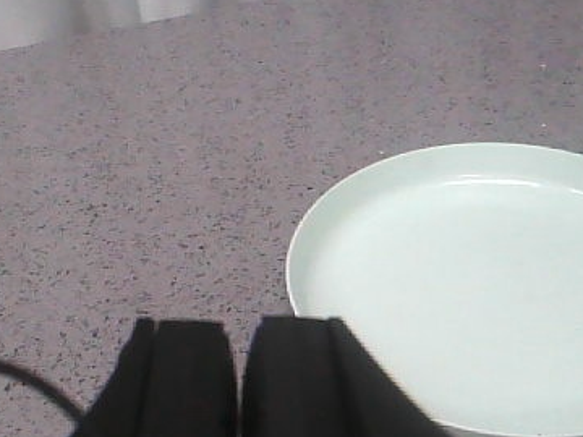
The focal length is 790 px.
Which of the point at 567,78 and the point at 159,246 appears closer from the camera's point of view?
the point at 159,246

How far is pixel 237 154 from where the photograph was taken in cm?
47.6

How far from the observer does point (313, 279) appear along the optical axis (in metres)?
0.37

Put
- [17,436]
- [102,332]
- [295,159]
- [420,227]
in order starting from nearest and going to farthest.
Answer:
[17,436] < [102,332] < [420,227] < [295,159]

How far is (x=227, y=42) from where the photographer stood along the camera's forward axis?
1.973ft

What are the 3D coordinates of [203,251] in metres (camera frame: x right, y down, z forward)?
(-0.045, 0.017, 0.407)

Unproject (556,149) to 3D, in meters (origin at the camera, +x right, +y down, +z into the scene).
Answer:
(0.146, -0.038, 0.451)

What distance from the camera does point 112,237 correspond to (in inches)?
16.66

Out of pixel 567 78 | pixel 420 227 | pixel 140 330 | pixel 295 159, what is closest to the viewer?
pixel 140 330

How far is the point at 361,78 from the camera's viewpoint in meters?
0.54

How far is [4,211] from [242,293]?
0.16m

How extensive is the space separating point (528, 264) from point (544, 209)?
0.04 meters

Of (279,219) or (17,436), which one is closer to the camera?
(17,436)

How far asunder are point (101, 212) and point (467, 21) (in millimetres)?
312

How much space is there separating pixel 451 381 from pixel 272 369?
0.770 feet

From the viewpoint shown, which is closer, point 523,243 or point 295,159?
point 523,243

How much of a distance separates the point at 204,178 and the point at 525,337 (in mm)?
202

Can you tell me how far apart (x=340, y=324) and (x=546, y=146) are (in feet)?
1.20

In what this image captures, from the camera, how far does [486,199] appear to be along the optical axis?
413 mm

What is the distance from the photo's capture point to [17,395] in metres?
0.34

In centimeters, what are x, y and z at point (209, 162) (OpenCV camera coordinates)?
(-4.9, -3.4, 47.3)

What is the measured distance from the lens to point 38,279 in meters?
0.40

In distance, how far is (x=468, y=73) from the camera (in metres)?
0.53
